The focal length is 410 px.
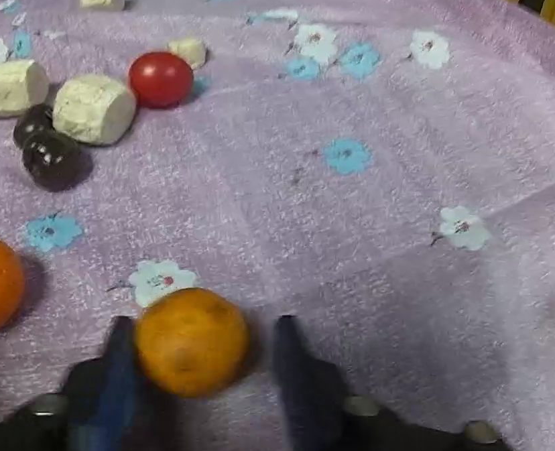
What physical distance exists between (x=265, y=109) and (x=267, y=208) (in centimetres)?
5.9

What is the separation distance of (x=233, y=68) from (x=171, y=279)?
0.415 ft

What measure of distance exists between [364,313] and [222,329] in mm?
49

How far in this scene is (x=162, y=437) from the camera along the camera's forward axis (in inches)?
3.99

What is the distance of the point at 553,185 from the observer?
155mm

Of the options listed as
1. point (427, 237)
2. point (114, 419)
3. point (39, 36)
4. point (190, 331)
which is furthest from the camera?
point (39, 36)

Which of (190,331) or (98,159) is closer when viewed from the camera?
(190,331)

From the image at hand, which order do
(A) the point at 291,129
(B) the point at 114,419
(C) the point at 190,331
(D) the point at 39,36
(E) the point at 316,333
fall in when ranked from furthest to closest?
(D) the point at 39,36
(A) the point at 291,129
(E) the point at 316,333
(C) the point at 190,331
(B) the point at 114,419

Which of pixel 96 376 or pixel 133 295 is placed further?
pixel 133 295

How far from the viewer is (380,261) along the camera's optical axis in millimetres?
140

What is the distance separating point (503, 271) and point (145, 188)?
0.141 meters

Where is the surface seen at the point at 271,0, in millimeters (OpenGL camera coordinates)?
(2, 156, -257)

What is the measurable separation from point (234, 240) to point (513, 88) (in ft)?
0.532

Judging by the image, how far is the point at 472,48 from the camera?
192 mm

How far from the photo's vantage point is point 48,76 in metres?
0.200

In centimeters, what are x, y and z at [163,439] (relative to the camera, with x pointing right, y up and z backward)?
(-2.9, -6.0, -10.1)

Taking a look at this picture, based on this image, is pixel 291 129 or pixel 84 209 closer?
pixel 84 209

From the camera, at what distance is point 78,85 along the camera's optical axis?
0.510ft

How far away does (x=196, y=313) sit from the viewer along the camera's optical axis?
103mm

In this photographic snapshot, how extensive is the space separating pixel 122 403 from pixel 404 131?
15.7 centimetres

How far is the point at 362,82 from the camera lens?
199mm

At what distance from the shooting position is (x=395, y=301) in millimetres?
131

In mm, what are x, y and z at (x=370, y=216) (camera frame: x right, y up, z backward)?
(35, 3, -152)
